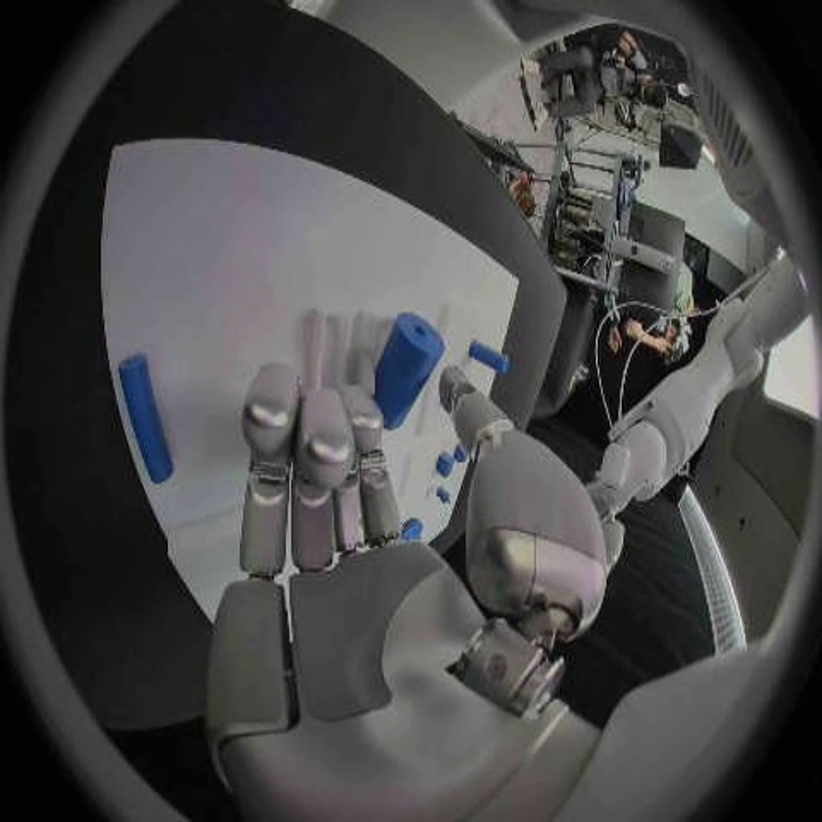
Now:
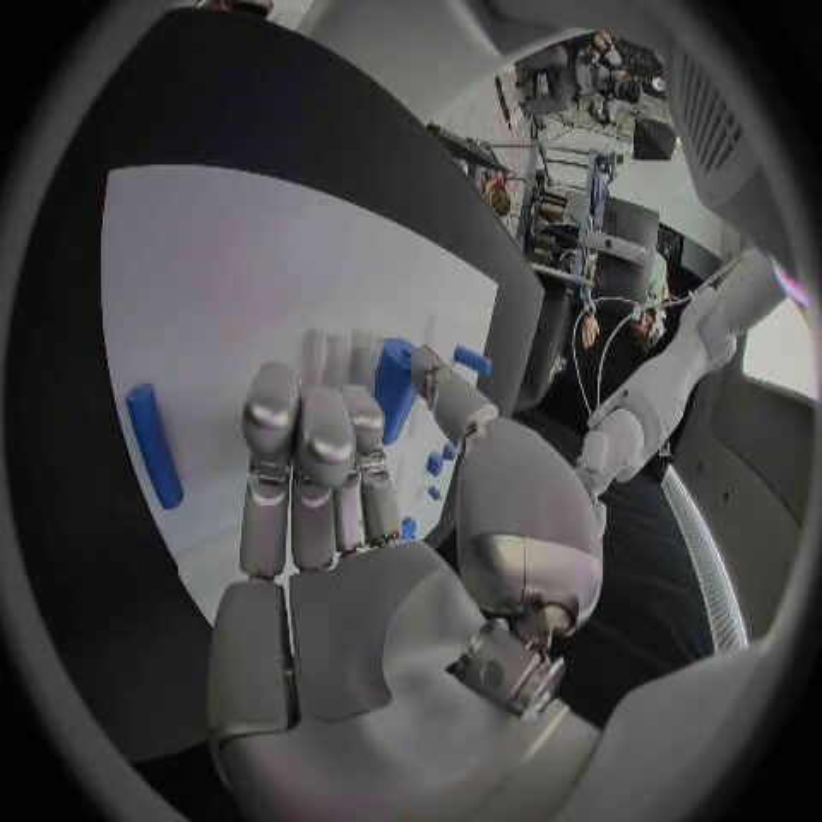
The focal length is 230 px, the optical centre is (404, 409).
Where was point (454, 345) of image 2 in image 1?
[470, 340]
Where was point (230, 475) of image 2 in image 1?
[224, 457]
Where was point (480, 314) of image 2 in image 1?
[499, 310]
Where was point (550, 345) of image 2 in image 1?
[572, 350]
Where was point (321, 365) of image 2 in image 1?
[322, 350]
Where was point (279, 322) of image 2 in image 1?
[279, 302]
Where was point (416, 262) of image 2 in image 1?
[431, 249]
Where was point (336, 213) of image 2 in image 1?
[343, 191]
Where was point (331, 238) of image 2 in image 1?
[336, 217]
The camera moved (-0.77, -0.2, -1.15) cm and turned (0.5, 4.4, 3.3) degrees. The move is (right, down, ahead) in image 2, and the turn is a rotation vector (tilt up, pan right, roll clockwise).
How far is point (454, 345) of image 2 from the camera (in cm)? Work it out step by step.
Same point in image 1: (470, 340)
Lens distortion: too large to triangulate
Depth ~ 25.5 cm
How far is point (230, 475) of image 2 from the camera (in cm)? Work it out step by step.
Same point in image 1: (224, 457)
Lens distortion: too large to triangulate
Depth ~ 11.3 cm
